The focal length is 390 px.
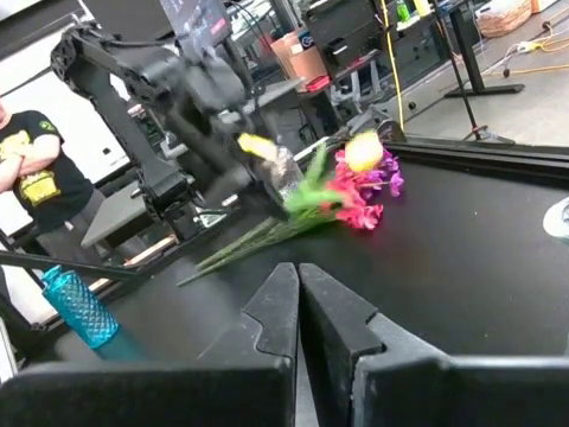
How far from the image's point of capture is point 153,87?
1.486 feet

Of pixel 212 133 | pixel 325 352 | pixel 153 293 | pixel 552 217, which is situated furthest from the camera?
pixel 153 293

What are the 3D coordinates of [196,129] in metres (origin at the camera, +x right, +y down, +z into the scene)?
(-0.110, -0.104, 0.471)

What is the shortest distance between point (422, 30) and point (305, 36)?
2.636 feet

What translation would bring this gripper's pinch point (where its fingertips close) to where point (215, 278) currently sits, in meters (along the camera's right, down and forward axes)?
(-0.113, 0.082, 0.481)

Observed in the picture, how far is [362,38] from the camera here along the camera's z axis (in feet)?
7.57

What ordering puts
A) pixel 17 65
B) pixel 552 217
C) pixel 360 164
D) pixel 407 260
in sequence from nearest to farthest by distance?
pixel 552 217
pixel 407 260
pixel 360 164
pixel 17 65

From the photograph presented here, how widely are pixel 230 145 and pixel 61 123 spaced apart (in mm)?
2885

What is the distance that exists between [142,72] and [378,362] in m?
0.48

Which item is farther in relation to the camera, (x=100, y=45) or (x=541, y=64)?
(x=541, y=64)

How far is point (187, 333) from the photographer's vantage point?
0.48 m

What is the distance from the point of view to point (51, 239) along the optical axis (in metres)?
2.01

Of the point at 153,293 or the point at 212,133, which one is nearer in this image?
the point at 212,133

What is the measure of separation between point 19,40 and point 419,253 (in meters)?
3.63

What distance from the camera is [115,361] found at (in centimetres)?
51.1

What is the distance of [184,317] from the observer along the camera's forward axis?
0.53 meters

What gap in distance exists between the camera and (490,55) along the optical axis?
3876 millimetres

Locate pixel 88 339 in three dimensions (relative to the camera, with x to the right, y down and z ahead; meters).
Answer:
(-0.298, 0.192, 0.565)

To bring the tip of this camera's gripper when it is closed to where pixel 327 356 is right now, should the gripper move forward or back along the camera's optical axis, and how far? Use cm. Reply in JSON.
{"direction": "back", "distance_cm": 3.5}

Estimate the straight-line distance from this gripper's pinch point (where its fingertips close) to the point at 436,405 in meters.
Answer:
0.07

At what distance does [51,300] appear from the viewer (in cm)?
53.2

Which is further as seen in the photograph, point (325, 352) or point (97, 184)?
point (97, 184)

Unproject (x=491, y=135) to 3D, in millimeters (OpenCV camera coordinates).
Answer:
(1293, -487, 2452)

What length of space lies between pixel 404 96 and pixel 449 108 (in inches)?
31.79

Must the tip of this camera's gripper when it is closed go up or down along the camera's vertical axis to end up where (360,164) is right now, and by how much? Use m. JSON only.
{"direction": "up", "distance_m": 0.088}

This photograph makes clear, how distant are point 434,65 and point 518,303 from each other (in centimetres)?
430.1

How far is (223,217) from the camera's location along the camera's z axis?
76.8 cm
